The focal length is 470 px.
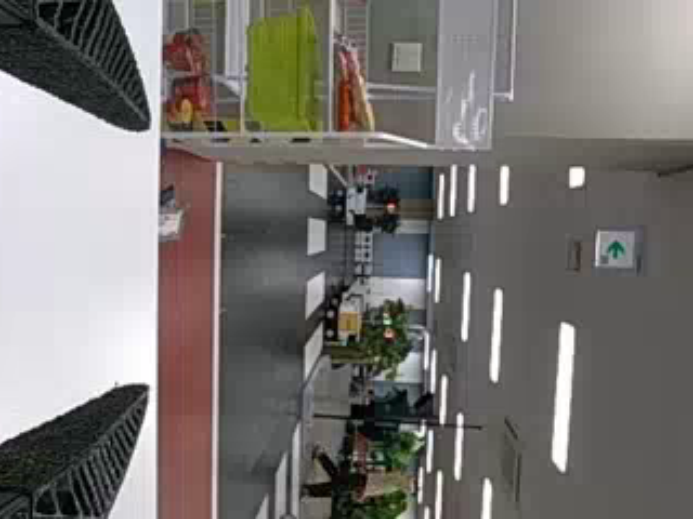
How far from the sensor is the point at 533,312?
500.4 cm

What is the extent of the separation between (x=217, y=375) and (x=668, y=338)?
108.55 inches

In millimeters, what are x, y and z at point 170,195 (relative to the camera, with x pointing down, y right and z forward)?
(-294, -813, 2143)

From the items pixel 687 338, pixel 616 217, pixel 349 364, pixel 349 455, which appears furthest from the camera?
pixel 349 364

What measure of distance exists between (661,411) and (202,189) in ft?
9.939

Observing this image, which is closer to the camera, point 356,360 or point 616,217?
point 616,217

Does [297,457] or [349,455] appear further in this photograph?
[349,455]

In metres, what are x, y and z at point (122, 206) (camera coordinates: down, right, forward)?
(-0.059, -0.248, 0.513)

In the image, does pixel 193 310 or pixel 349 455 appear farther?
pixel 349 455

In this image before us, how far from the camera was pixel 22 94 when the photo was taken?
365 mm

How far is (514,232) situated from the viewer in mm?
5803

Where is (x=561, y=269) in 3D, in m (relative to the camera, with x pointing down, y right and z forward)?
(0.088, 1.958, 4.282)

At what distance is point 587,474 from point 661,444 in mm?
1081

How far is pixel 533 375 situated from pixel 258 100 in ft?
14.673

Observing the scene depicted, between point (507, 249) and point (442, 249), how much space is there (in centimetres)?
309.4

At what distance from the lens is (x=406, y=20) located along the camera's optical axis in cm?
205.3

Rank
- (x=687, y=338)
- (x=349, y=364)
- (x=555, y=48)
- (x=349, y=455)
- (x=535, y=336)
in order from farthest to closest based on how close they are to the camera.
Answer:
(x=349, y=364)
(x=349, y=455)
(x=535, y=336)
(x=687, y=338)
(x=555, y=48)

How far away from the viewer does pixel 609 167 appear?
268.9 cm

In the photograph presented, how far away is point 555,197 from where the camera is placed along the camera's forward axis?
176.71 inches

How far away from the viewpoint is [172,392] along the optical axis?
2761 mm

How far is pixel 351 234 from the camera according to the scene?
32.268 feet

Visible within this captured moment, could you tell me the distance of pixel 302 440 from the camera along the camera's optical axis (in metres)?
6.203

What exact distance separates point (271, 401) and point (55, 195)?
4.528 m
